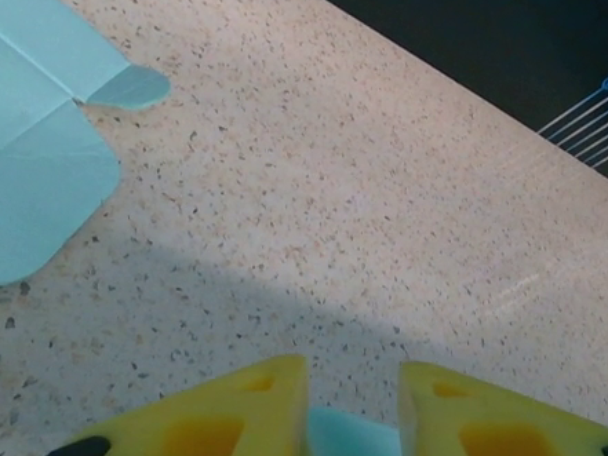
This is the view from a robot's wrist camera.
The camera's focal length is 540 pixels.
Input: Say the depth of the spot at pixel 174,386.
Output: ~7.7 inches
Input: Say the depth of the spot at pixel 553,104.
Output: ~19.8 inches
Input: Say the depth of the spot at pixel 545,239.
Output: ~17.0 inches
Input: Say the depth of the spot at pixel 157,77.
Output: ~9.3 inches
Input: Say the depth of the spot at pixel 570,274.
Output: ~16.9 inches
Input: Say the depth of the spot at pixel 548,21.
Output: ~16.4 inches
